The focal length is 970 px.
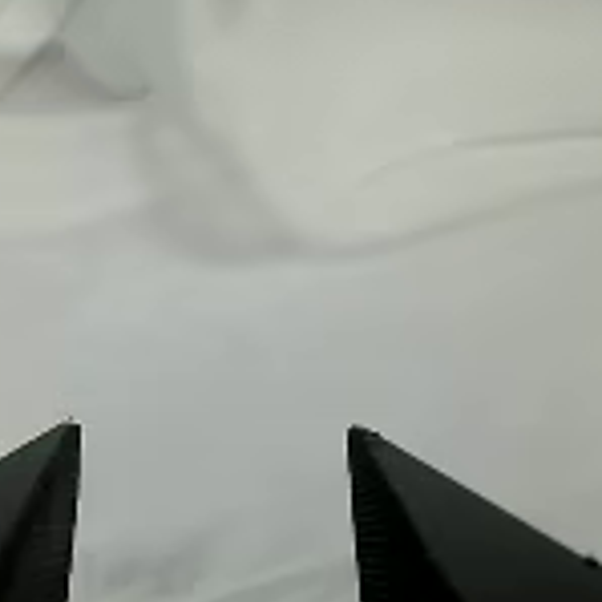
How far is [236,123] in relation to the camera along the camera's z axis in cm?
22.2

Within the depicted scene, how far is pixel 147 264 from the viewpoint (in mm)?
236

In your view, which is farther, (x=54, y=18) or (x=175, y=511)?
(x=175, y=511)

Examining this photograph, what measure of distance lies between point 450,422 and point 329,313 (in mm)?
73

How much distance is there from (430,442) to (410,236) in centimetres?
8.6

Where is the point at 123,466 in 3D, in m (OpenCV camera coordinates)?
(-0.050, 0.047, 0.272)

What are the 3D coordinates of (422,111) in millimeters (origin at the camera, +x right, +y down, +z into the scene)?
(30, -47, 242)

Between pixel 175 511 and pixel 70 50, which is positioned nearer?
pixel 70 50

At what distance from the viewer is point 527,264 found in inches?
11.46

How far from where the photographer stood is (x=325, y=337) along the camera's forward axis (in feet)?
0.901

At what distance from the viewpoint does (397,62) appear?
0.756ft

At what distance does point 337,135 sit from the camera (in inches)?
9.29

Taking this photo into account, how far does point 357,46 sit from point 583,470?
0.687 ft

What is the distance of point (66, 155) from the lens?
210mm

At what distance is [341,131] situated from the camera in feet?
0.773

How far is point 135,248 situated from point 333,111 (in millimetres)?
57

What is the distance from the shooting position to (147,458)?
27.4 cm

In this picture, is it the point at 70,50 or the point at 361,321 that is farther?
the point at 361,321

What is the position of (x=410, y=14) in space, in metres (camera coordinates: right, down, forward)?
(0.025, -0.065, 0.224)

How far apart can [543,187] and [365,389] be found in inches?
3.05

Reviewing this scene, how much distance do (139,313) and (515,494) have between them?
17.9 cm
